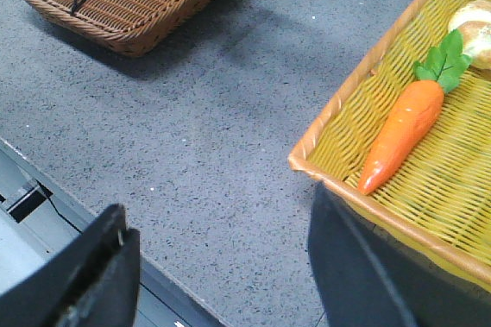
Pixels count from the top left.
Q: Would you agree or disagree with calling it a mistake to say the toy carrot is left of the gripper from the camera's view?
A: agree
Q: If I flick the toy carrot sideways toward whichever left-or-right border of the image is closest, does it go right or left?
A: right
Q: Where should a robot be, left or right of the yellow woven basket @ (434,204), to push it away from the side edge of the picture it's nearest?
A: right
